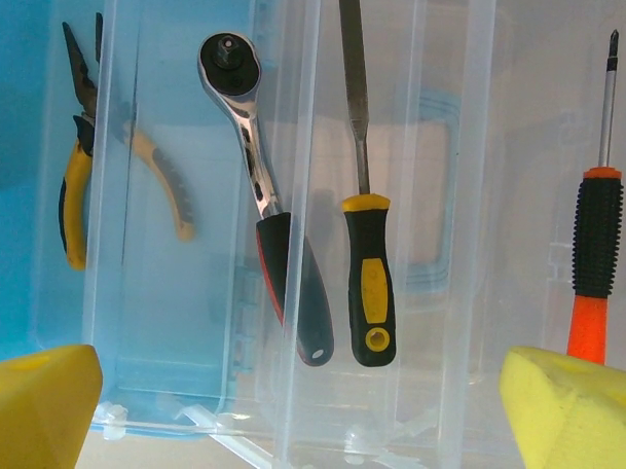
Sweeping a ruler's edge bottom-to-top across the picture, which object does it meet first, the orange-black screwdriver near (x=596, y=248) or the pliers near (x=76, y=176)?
The orange-black screwdriver.
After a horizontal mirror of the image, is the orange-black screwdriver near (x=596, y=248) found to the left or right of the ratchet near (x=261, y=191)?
Left.
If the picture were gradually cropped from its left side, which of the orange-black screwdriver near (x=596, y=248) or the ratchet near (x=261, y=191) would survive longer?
The orange-black screwdriver.
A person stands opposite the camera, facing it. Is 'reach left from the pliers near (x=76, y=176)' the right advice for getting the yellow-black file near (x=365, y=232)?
Yes.
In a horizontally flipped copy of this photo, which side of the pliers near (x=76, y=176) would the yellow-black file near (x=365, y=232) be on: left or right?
Left.
